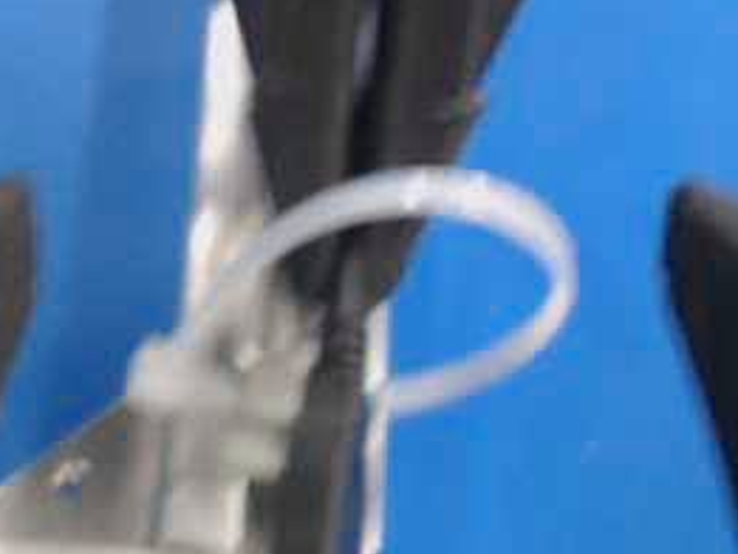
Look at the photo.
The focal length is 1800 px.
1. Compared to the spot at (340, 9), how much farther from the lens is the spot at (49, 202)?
10.7 centimetres.
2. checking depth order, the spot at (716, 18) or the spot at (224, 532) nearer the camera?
The spot at (224, 532).
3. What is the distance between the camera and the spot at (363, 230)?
21.8 centimetres.
